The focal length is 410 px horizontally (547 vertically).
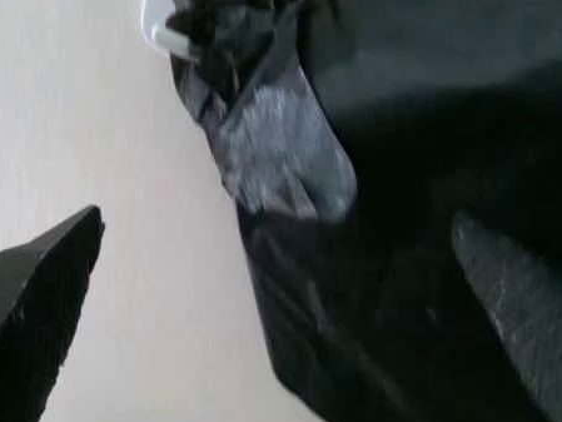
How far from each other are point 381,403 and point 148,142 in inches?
6.54

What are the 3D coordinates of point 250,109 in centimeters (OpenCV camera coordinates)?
(-1.2, -2.8, 15.2)

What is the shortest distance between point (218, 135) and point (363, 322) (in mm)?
85

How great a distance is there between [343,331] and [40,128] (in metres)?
0.219

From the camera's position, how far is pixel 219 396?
1.079ft

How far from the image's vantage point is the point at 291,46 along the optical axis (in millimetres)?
140

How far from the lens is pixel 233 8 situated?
157mm

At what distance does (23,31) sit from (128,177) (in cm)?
9.0

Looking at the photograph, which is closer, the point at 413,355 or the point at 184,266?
the point at 413,355

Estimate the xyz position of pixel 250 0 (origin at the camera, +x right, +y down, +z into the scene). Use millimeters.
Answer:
(-12, -61, 156)

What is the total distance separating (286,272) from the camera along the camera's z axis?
0.184 m

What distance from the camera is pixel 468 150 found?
0.122 m

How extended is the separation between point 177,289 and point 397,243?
184mm

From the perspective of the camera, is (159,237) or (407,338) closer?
(407,338)

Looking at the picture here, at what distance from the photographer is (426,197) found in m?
0.137

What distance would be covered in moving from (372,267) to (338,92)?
59 mm

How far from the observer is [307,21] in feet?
0.460

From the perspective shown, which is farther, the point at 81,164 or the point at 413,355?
the point at 81,164

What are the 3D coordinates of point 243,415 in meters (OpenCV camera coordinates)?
(-0.031, 0.124, 0.330)

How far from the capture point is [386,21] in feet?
0.402

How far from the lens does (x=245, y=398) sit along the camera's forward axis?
0.319m
